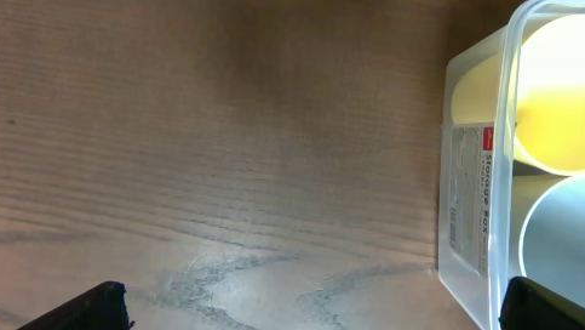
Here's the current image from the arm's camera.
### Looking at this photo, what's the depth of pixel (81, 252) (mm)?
269

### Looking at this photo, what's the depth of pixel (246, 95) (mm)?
265

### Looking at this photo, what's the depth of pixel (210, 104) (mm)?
265

